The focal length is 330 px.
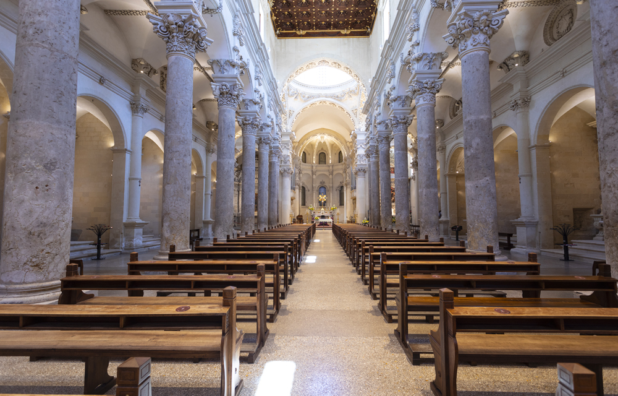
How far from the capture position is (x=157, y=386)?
2.46 metres

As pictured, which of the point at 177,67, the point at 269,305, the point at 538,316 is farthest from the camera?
the point at 177,67

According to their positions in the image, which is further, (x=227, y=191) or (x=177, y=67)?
(x=227, y=191)

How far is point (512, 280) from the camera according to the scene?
3.14 m

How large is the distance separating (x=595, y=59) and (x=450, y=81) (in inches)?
512

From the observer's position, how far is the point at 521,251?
1060cm

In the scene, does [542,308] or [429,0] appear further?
[429,0]

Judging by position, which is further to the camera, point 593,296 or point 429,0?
point 429,0

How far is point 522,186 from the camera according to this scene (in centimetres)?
1144

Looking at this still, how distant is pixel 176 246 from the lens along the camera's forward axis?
258 inches

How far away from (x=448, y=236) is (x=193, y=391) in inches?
711

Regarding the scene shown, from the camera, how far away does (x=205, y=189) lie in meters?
19.5

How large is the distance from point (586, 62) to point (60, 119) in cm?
1204

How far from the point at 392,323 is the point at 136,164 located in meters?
11.5

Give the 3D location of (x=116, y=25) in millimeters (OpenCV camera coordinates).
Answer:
(-6549, -5855, 11078)

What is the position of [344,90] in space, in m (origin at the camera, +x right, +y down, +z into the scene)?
(3.02, -9.12, 27.69)

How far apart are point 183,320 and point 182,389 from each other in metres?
0.53

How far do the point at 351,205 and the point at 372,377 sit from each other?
1383 inches

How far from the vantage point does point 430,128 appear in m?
10.0

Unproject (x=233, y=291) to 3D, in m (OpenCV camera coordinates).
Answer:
(-0.49, 0.61, 2.14)

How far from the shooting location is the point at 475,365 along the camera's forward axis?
2.79m

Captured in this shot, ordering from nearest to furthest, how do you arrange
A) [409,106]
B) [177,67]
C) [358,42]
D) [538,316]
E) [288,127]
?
1. [538,316]
2. [177,67]
3. [409,106]
4. [358,42]
5. [288,127]

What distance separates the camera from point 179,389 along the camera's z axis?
2430mm
